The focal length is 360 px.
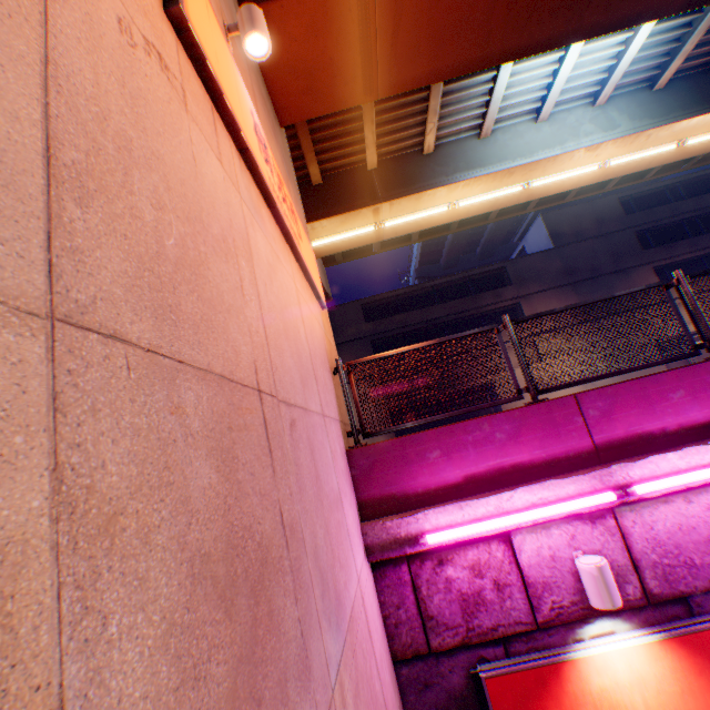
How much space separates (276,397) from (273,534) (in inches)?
31.2

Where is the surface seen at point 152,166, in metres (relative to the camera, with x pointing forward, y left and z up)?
(1.31, 0.75, 0.69)

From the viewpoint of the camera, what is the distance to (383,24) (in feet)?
20.0

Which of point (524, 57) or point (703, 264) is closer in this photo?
point (524, 57)

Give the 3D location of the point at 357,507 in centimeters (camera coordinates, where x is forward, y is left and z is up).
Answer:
(434, -3, -187)

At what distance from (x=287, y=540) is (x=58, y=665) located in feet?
3.99

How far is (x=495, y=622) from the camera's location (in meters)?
3.90

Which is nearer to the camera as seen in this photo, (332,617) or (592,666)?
(332,617)

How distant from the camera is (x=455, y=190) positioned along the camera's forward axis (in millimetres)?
10898

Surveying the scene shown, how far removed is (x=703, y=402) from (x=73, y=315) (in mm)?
5976

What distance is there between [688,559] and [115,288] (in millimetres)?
5712

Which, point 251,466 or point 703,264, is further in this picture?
point 703,264

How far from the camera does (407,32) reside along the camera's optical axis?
20.7 ft

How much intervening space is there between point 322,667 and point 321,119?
1080cm

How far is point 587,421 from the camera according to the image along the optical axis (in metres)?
4.34

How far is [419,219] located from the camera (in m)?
11.9

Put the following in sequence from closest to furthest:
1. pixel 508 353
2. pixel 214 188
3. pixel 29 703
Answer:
pixel 29 703, pixel 214 188, pixel 508 353

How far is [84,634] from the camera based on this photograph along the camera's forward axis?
0.62 metres

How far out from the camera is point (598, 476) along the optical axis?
3996 millimetres

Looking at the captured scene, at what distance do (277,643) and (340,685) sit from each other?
0.95 m

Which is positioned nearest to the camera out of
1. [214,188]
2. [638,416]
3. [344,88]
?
[214,188]

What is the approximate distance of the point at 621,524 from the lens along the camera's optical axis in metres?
4.01

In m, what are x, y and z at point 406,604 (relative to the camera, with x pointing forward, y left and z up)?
(4.03, -0.59, -2.83)
